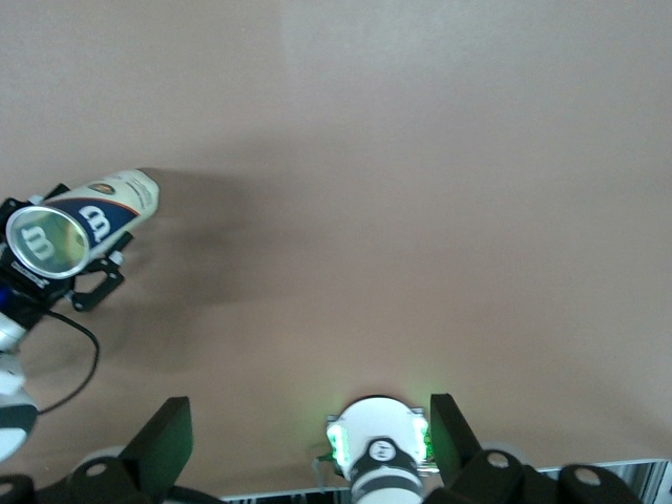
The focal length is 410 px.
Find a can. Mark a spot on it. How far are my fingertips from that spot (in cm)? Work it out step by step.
Where the fingertips would meet: pixel (311, 401), depth ≈ 16.4 cm
Can: pixel (57, 235), depth ≈ 43.7 cm
Forward = object depth − fingertip depth = 43.7 − 16.4 = 27.3 cm
Right of the fingertips ≈ -29.4 cm
Down from the fingertips ≈ -7.9 cm
Distance = √(forward² + right² + down²) = √(27.3² + (-29.4)² + (-7.9)²) = 40.9 cm
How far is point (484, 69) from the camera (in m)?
0.538
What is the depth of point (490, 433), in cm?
78.8
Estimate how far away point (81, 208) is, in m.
0.411
